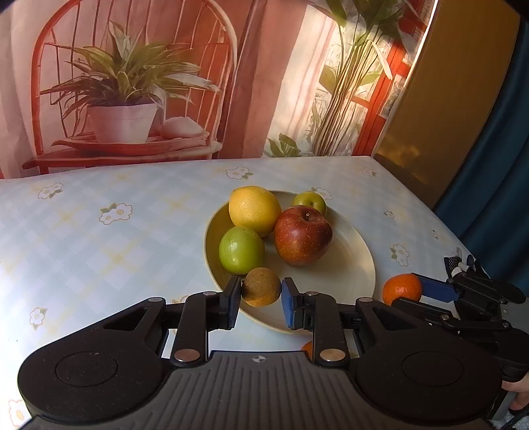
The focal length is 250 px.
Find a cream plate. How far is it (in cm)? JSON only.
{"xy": [350, 268], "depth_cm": 28.2}
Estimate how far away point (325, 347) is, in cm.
6.5
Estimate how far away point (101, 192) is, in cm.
29.7
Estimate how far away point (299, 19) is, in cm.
36.1
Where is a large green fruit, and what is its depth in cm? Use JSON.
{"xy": [241, 250], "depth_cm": 22.6}
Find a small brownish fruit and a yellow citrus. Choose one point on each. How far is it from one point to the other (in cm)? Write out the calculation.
Small brownish fruit: at (261, 287), depth: about 14.7 cm
Yellow citrus: at (254, 210), depth: about 26.2 cm
Difference in the image plane: about 5.3 cm
Depth difference = 26.2 - 14.7 = 11.5 cm
Distance = sqrt(difference in the image plane^2 + depth difference^2) = sqrt(5.3^2 + 11.5^2) = 12.7 cm
